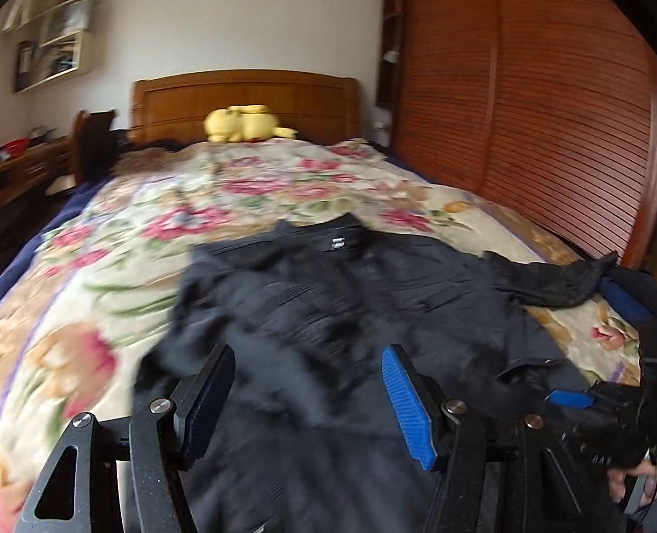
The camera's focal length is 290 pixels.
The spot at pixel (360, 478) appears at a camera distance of 16.5 cm.
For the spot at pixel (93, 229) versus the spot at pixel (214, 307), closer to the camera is the spot at pixel (214, 307).
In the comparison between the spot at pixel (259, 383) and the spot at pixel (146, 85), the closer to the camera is the spot at pixel (259, 383).
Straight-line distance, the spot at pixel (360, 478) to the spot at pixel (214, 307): 23.1 cm.
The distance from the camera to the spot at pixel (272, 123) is 129.7 cm.
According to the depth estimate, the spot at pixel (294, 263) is 41.6 cm from the camera.
